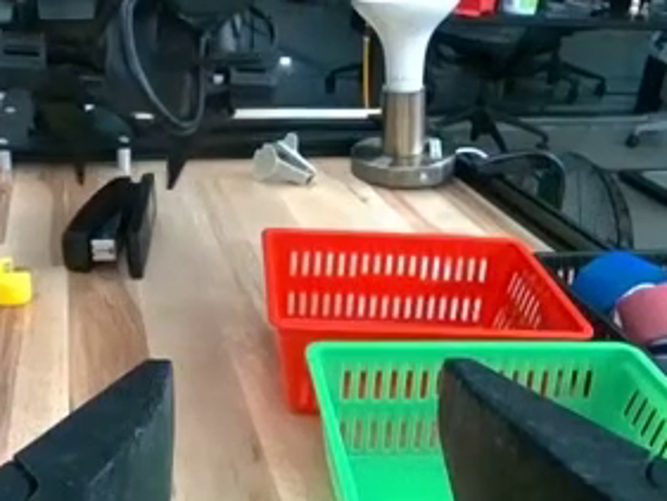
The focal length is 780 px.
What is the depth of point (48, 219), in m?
0.598
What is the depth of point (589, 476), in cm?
7.1
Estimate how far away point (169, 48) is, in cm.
43.1
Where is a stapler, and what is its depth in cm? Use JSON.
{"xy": [110, 219], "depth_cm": 53.8}
